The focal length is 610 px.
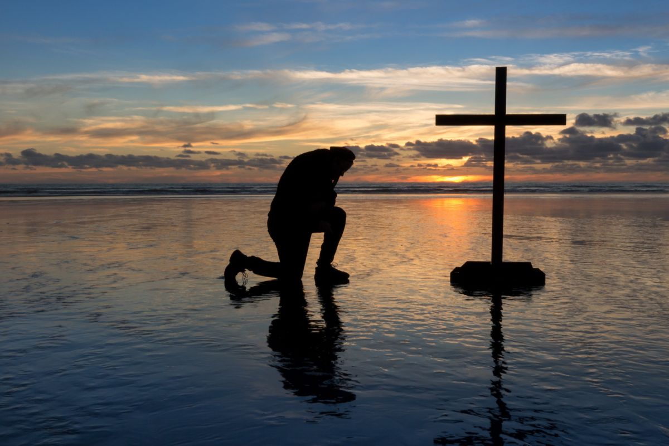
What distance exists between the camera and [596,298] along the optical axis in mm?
6930

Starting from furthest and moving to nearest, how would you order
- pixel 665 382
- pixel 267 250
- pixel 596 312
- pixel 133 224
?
1. pixel 133 224
2. pixel 267 250
3. pixel 596 312
4. pixel 665 382

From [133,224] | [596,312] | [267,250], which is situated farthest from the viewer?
[133,224]

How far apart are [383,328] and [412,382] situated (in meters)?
1.50

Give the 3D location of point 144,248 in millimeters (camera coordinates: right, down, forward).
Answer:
(-3638, 485, 11664)

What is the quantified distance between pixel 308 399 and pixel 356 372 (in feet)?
1.99

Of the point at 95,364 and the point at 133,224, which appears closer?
the point at 95,364

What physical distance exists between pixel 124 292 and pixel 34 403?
12.3ft

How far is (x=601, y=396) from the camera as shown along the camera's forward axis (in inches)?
150

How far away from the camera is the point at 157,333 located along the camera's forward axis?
546 centimetres

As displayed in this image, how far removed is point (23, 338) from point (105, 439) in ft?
8.33

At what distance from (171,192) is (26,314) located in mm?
47775

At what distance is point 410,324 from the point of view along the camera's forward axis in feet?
18.7

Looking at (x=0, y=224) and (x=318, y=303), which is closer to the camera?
(x=318, y=303)

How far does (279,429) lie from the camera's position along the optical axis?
3311mm

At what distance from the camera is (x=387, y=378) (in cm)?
416

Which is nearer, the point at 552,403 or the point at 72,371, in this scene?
the point at 552,403

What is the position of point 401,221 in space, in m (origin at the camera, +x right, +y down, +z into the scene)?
(2.06, -0.06, 18.73)

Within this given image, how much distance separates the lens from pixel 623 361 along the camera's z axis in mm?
4543

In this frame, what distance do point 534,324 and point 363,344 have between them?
176 centimetres

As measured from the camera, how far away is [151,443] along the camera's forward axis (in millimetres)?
3137

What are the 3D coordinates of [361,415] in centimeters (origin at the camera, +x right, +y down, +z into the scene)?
(16, 111, 351)

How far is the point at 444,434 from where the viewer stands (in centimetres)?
325
